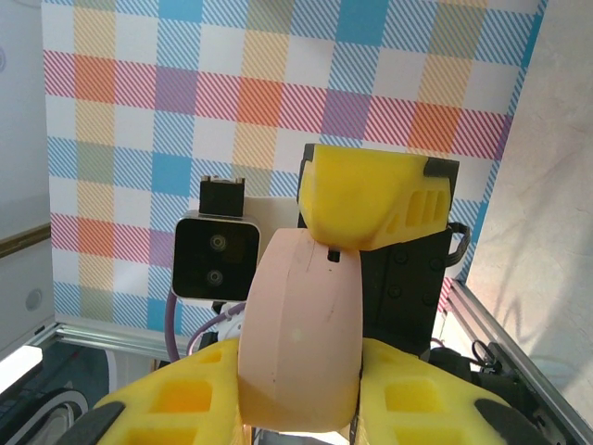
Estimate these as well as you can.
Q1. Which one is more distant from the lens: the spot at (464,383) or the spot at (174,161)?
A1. spot at (174,161)

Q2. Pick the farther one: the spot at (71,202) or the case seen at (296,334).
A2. spot at (71,202)

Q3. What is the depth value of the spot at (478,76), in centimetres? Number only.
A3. 68.4

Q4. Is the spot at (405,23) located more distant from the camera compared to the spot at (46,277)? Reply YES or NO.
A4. NO

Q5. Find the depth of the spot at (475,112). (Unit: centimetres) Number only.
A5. 70.1

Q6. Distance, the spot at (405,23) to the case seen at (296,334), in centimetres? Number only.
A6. 74.6

